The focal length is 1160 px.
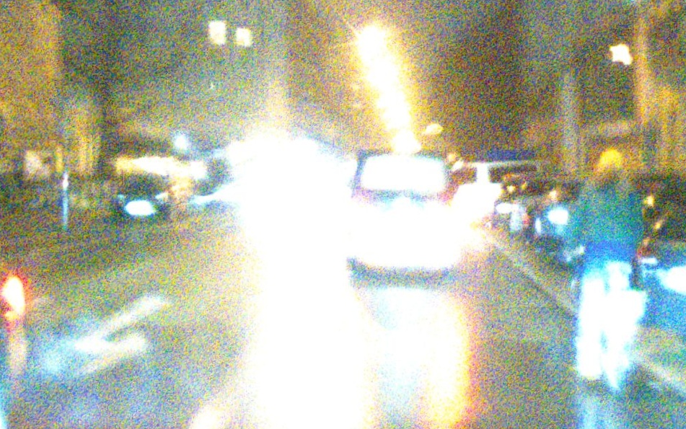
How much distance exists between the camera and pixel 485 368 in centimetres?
967

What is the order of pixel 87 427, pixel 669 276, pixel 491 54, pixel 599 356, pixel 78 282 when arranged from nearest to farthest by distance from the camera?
1. pixel 87 427
2. pixel 599 356
3. pixel 669 276
4. pixel 78 282
5. pixel 491 54

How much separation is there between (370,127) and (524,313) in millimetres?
48670

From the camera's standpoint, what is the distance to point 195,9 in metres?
77.4

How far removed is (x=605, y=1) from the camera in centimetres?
5362

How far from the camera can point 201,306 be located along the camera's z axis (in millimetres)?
13661

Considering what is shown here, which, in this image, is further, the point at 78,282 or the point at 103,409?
the point at 78,282

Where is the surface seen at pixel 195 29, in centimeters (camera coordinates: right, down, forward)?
(-970, -1161, 7725)

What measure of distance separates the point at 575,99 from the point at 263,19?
77.0 feet

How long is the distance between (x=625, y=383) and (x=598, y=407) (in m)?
0.27

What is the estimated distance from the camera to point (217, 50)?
76551 millimetres

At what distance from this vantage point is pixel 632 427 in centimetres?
855

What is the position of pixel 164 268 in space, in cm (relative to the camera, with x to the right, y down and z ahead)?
(-281, 81, 1860)

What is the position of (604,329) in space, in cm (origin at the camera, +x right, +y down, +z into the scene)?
(199, 84, 877)

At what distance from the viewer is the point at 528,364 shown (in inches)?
394

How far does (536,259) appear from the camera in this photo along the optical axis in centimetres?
1956

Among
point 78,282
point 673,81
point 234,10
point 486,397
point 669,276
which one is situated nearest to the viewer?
point 486,397

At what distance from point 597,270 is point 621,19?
38.1 meters

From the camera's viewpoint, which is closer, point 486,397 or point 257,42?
point 486,397

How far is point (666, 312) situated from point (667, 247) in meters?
0.54

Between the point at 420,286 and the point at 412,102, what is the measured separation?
4560 cm

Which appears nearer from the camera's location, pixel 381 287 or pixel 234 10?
pixel 381 287

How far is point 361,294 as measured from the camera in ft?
52.1
